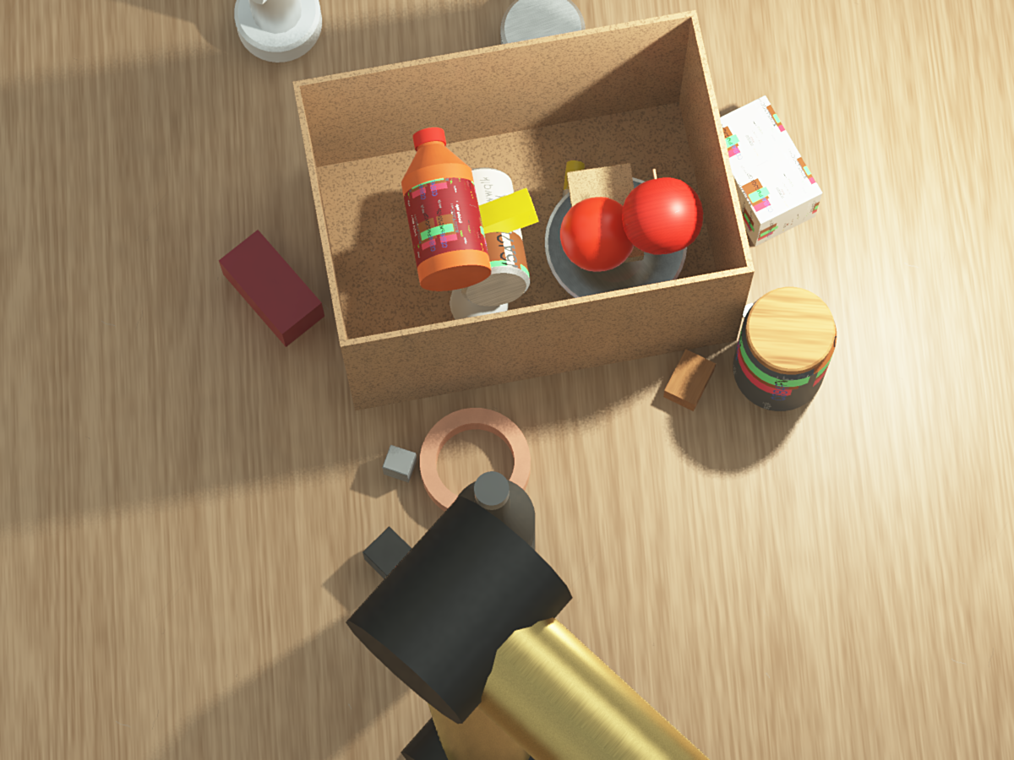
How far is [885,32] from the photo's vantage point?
280.0cm

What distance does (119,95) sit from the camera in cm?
278.8

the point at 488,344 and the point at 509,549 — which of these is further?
the point at 488,344

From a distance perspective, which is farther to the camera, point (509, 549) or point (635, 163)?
point (635, 163)

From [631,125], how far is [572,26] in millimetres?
115

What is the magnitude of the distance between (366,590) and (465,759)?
37.8 cm

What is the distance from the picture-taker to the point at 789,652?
8.623ft

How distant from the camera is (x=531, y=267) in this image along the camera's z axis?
273.2 centimetres

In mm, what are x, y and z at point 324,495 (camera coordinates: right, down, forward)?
(-177, 111, 2673)

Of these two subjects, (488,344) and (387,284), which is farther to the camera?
(387,284)

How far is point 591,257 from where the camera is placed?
8.543 ft

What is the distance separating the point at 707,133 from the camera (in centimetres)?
260.7

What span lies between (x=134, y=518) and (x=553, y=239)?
1.605 ft

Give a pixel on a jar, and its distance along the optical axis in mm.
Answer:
(784, 349), 2568 mm

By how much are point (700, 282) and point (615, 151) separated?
0.997ft

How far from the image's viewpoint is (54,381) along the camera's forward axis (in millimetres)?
2706

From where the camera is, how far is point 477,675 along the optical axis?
6.169 ft

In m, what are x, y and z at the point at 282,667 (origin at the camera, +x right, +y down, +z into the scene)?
(-0.213, 0.273, 2.628)
